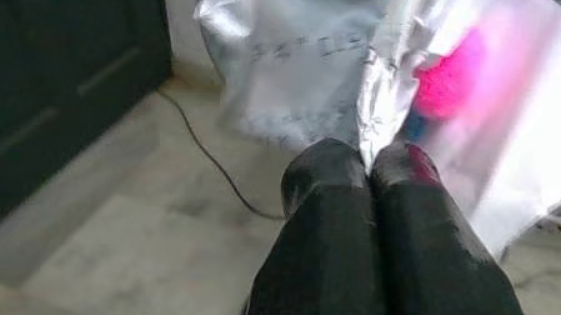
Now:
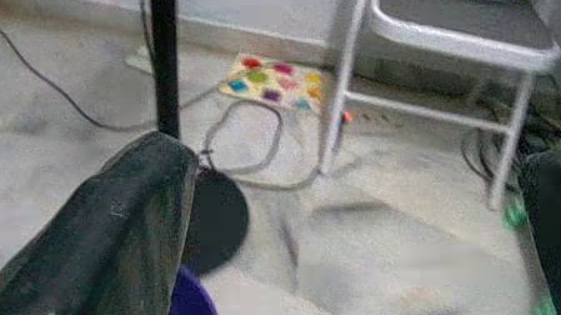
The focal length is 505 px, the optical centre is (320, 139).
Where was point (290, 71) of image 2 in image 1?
hidden
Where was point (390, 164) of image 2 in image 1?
out of view
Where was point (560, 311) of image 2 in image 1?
on the gripper
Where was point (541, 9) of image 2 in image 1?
out of view
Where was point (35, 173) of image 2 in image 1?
[193, 258]
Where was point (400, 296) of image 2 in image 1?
out of view
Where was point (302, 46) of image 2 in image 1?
hidden
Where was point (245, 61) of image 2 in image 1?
hidden
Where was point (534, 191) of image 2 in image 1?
on the gripper
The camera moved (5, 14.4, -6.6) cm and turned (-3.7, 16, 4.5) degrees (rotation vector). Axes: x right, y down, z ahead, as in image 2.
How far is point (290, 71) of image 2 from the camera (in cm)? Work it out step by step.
Match in image 1: hidden, so can't triangulate
Estimated depth ≈ 138.6 cm
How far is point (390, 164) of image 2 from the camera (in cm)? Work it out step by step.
Match in image 1: out of view, so can't triangulate
Estimated depth ≈ 119.0 cm
